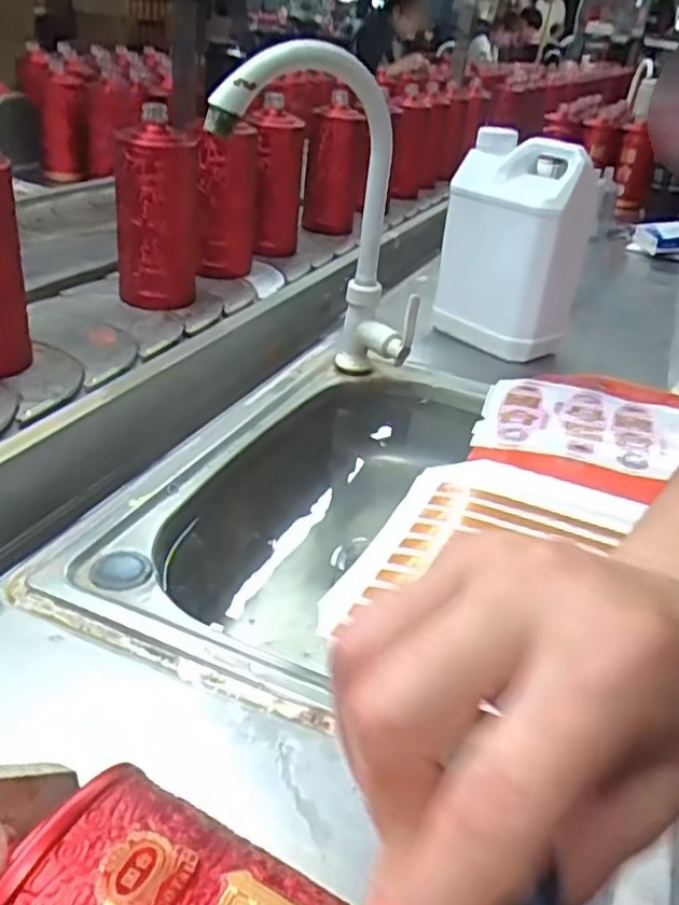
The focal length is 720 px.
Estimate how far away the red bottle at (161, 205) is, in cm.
76.7
